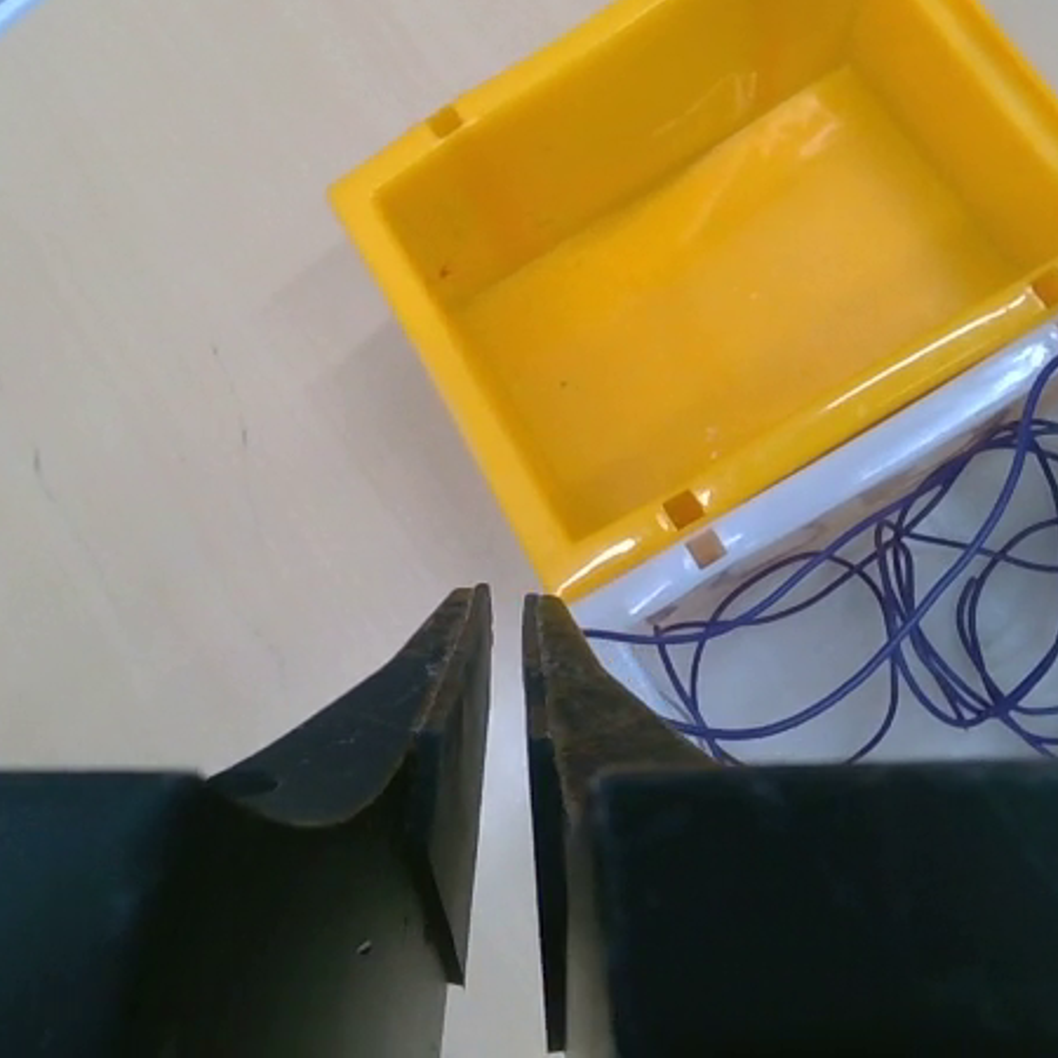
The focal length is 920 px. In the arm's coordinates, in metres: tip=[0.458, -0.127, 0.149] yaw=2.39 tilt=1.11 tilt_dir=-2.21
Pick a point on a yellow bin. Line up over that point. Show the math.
Yellow bin: at (713, 233)
Going straight down, the gripper lands at: (612, 647)
Error right in the image ≈ 0.035 m
Error up in the image ≈ 0.124 m
Image right, in the arm's axes = (cos(yaw), sin(yaw)) = (cos(2.39), sin(2.39)) = (-0.731, 0.683)
Image up, in the arm's axes = (-sin(yaw), cos(yaw)) = (-0.683, -0.731)
Move = error right × image right + error up × image up = 0.035 × (-0.731, 0.683) + 0.124 × (-0.683, -0.731) = (-0.110, -0.067) m
New position = tip + move = (0.458, -0.127) + (-0.110, -0.067) = (0.348, -0.194) m
Distance to move = √((-0.110)² + (-0.067)²) = 0.129 m
Already lined up (within 0.02 m)? 0.129 ≥ 0.02, so no
